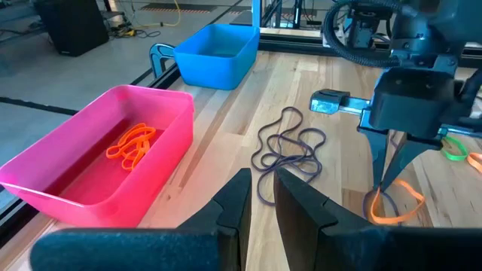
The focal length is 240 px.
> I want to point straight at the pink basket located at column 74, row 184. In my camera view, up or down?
Down
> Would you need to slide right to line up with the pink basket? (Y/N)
N
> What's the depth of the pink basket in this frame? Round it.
29 cm
